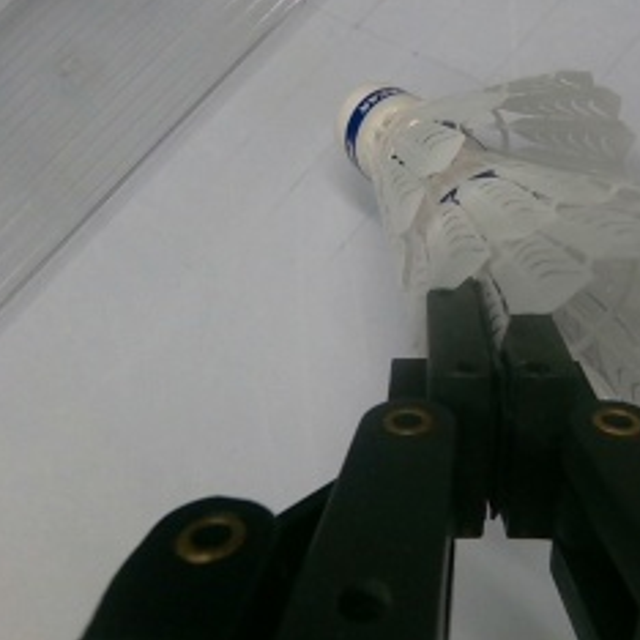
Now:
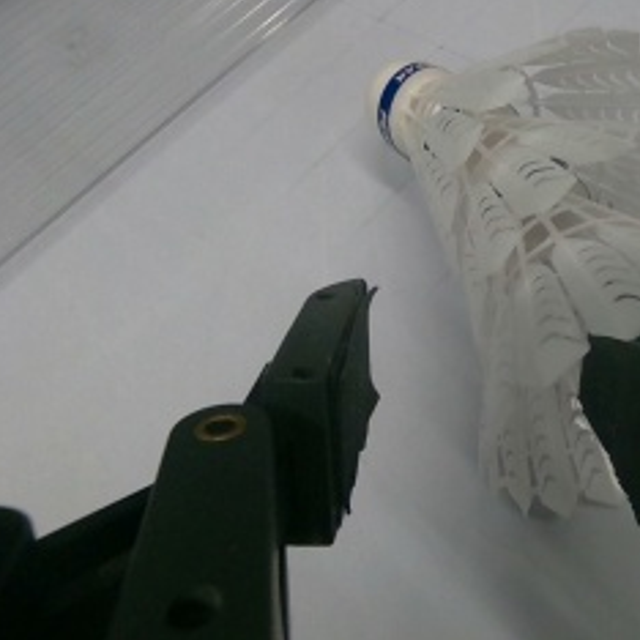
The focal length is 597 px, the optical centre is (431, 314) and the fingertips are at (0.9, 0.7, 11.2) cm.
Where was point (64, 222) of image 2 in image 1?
[64, 255]
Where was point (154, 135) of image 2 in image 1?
[143, 162]
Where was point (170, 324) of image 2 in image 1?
[162, 357]
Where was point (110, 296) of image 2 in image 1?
[107, 330]
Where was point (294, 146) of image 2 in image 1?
[272, 169]
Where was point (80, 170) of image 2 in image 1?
[77, 201]
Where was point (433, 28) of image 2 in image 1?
[408, 34]
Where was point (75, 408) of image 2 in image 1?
[78, 443]
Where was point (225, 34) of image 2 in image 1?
[207, 51]
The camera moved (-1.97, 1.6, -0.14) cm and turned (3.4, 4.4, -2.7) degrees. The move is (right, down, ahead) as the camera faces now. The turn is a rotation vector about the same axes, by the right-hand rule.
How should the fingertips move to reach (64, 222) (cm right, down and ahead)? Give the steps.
In image 1: (64, 255)
Lens distortion: small
With the camera's turn undone = (64, 255) rotated by (-3.4, -4.4, 2.7) degrees = (2, 269)
Disparity in x = 2 - 64 = -62 px
Pixels from centre = 2 - 431 = -429 px
Depth = (focal length * move right - pixels from centre * move ahead) / disparity = (597 * (-1.97) - (-429) * (-0.14)) / (-62) = (-1176.09 - 60.06) / (-62) = -1236.15 / (-62) = 19.9 cm
Right of the camera = (x - centre x) * depth / focal length = (64 - 431) * 19.9 / 597 = -12.2 cm
Down from the camera = (y - centre y) * depth / focal length = (222 - 314) * 19.9 / 597 = -3.1 cm
From the fingertips = (right, down, depth) - fingertips = (-12.2, -3.1, 19.9) - (0.9, 0.7, 11.2) = (-13.1, -3.8, 8.7) cm
Would closing now pinch that exact spot? no
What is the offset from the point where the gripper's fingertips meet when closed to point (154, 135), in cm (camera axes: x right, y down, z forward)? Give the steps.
In image 1: (143, 162)
Lens distortion: small
With the camera's turn undone = (143, 162) rotated by (-3.4, -4.4, 2.7) degrees = (96, 179)
Disparity in x = 96 - 154 = -58 px
Pixels from centre = 96 - 431 = -335 px
Depth = (focal length * move right - pixels from centre * move ahead) / disparity = (597 * (-1.97) - (-335) * (-0.14)) / (-58) = (-1176.09 - 46.9) / (-58) = -1222.99 / (-58) = 21.1 cm
Right of the camera = (x - centre x) * depth / focal length = (154 - 431) * 21.1 / 597 = -9.8 cm
Down from the camera = (y - centre y) * depth / focal length = (135 - 314) * 21.1 / 597 = -6.3 cm
From the fingertips = (right, down, depth) - fingertips = (-9.8, -6.3, 21.1) - (0.9, 0.7, 11.2) = (-10.7, -7.0, 9.9) cm
Would closing now pinch that exact spot? no
